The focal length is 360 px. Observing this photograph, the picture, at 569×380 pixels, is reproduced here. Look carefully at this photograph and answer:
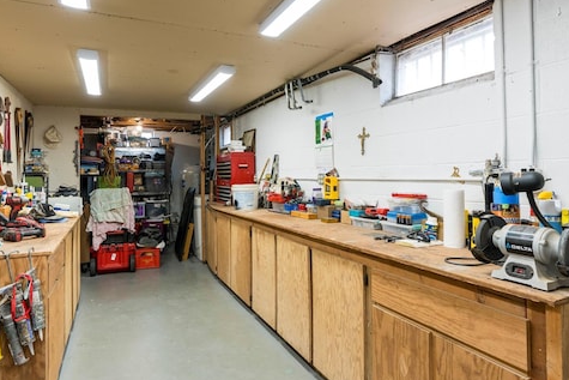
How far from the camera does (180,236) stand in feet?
19.8

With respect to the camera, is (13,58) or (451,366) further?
(13,58)

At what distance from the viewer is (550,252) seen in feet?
4.24

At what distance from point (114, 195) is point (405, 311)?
179 inches

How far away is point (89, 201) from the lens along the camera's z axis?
5554mm

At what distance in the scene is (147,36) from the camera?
2585 mm

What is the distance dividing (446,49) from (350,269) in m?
1.66

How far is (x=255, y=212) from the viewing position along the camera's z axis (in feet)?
13.4

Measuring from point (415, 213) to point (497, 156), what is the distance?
0.58 meters

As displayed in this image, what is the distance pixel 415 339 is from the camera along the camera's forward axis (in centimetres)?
177

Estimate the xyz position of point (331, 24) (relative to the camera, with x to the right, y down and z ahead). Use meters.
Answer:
(0.32, -1.15, 2.45)

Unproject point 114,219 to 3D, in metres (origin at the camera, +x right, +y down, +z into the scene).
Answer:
(-2.49, 0.43, 5.10)

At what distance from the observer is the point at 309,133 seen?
3860mm

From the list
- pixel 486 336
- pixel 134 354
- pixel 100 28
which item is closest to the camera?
pixel 486 336

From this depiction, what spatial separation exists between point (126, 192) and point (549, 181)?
4978 millimetres

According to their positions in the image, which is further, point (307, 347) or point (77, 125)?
point (77, 125)

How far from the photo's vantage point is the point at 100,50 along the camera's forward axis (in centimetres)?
285

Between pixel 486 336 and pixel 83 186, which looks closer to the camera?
pixel 486 336

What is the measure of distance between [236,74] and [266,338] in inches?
101

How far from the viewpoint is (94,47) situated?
277 cm

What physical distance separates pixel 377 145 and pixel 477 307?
5.48 ft

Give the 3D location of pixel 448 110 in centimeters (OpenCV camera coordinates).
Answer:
(106, -52, 237)

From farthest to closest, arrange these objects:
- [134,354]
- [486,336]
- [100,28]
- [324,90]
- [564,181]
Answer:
[324,90] > [134,354] > [100,28] > [564,181] > [486,336]
